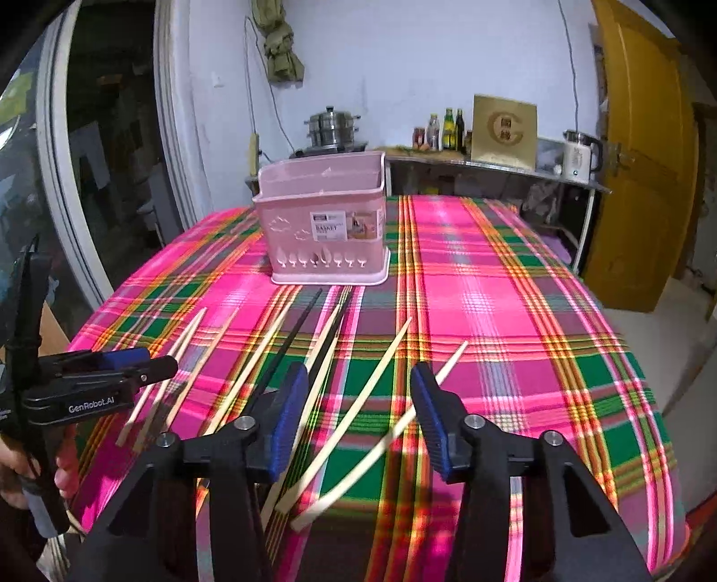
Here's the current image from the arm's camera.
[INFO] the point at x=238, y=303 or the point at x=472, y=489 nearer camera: the point at x=472, y=489
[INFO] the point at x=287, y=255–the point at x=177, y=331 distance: 16.2 cm
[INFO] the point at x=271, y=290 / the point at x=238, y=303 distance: 4.4 cm
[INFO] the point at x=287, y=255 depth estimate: 31.8 cm
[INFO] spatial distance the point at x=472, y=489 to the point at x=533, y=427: 15.2 cm
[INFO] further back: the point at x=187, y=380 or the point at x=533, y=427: the point at x=187, y=380
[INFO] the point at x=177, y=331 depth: 27.3 cm
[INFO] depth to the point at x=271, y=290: 32.5 cm
